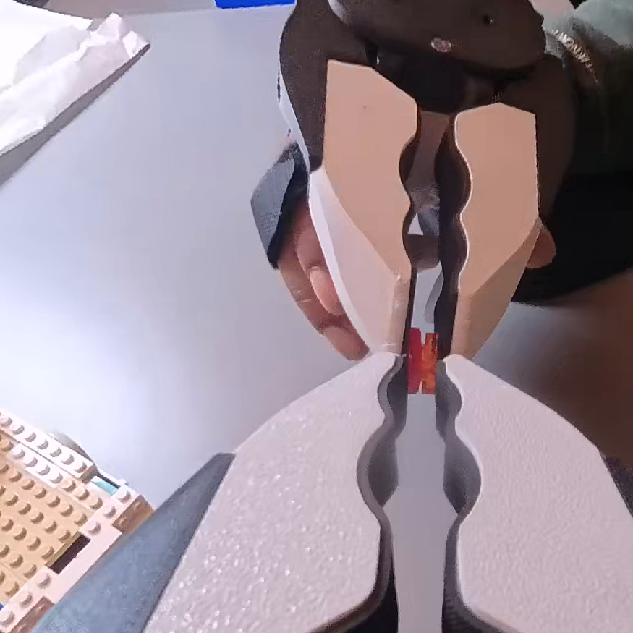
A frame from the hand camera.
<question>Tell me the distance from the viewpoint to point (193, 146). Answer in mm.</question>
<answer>about 478 mm</answer>
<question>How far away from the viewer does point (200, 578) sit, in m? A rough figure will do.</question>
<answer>about 0.07 m</answer>
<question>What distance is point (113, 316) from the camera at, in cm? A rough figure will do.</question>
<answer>about 36 cm</answer>
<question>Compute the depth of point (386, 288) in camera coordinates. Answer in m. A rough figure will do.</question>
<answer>about 0.15 m</answer>
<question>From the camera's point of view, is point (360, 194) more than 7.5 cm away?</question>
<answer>yes</answer>
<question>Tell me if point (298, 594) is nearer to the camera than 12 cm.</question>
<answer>yes</answer>
